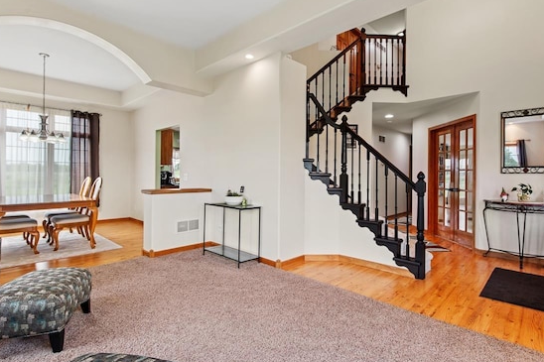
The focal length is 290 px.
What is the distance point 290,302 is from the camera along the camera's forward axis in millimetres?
2685

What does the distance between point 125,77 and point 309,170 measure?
4237 mm

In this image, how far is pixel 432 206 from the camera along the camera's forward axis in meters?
5.64

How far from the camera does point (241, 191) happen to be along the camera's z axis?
4.24 metres

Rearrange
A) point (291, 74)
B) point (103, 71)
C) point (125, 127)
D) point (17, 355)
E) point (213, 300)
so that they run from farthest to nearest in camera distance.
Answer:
point (125, 127) > point (103, 71) > point (291, 74) > point (213, 300) > point (17, 355)

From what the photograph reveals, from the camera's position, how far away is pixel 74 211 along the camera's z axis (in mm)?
5709

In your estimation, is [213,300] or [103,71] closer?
[213,300]

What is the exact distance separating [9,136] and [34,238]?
2.53 meters

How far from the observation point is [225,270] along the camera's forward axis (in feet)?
11.8

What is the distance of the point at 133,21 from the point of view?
143 inches

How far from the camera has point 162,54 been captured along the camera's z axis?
4.16 metres

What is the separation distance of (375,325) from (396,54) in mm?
5083

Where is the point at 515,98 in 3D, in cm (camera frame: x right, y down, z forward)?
(345, -117, 391)

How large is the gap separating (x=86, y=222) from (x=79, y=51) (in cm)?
266

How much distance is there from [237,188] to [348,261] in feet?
6.13

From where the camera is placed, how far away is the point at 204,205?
15.7 feet

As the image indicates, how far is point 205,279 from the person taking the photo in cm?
331

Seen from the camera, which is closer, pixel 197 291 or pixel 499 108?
pixel 197 291

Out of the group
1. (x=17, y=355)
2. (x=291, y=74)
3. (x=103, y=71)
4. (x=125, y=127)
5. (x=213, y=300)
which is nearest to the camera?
(x=17, y=355)

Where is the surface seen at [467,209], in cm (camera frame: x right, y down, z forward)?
(331, 48, 478)

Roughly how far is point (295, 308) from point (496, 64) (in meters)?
4.42

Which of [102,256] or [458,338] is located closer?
[458,338]

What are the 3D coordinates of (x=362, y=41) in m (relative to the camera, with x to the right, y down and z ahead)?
(1.71, -2.63, 5.32)
